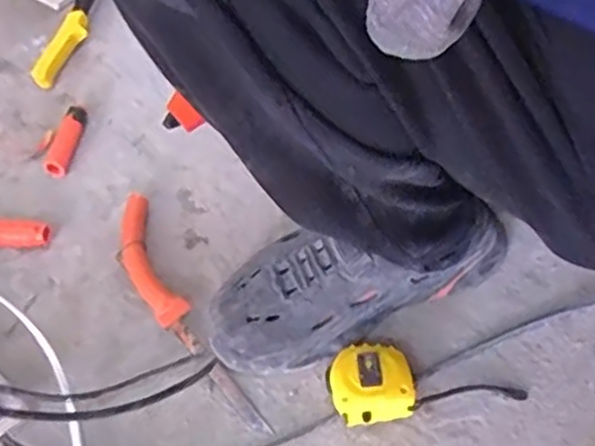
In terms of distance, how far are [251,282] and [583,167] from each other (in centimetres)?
31.0

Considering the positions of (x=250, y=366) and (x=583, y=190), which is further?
(x=250, y=366)

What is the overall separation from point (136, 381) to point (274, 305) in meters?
0.13

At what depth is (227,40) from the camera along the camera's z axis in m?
0.30

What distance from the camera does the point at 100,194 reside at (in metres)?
0.73

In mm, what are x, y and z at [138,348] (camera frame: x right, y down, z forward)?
(-136, 110, 615)

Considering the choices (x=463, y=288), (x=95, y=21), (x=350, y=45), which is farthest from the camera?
(x=95, y=21)

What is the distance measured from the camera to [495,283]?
2.055ft

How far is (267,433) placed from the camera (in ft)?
1.85

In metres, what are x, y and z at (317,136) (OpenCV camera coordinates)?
(0.011, -0.044, 0.357)

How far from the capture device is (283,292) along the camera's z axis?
0.58 meters

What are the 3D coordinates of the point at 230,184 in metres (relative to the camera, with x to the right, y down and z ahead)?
(-0.068, -0.039, 0.727)

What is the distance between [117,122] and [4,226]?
0.575 ft

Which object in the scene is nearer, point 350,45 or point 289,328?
point 350,45

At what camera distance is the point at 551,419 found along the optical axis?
0.55 metres

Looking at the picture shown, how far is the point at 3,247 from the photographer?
689 millimetres

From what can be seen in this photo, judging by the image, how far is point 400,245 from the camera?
515 mm

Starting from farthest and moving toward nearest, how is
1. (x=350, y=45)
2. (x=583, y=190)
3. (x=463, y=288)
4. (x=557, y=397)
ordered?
(x=463, y=288) → (x=557, y=397) → (x=583, y=190) → (x=350, y=45)

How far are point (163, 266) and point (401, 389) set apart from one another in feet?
0.84

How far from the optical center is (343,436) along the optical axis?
556 mm

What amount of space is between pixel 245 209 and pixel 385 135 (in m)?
0.34

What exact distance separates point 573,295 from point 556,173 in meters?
0.26

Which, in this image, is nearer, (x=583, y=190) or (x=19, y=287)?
(x=583, y=190)
